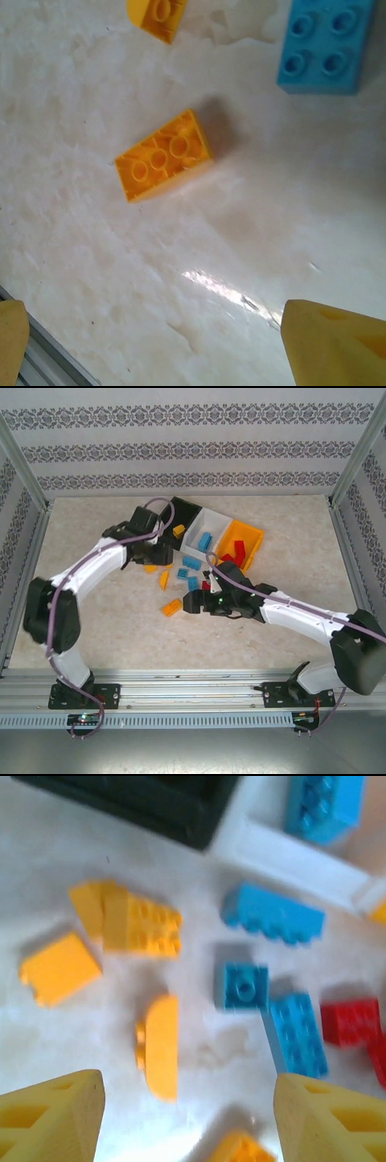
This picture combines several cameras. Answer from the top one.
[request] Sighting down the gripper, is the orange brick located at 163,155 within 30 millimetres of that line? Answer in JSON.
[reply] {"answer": true}
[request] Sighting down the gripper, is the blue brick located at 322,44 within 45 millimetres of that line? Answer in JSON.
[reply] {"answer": false}
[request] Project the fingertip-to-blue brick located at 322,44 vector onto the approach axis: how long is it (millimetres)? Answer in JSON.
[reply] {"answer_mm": 80}
